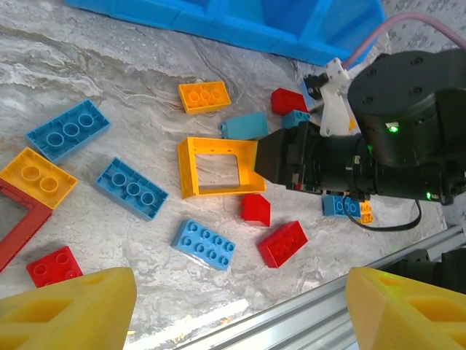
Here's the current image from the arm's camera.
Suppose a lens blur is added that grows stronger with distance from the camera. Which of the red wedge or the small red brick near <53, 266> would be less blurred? the small red brick
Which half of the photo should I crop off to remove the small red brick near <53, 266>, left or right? left
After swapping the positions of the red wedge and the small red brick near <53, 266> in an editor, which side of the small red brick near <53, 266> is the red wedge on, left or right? left
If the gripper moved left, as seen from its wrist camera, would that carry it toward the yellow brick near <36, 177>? yes
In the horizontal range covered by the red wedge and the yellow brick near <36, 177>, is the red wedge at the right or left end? right
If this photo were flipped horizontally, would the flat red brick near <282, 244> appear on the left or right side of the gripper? left
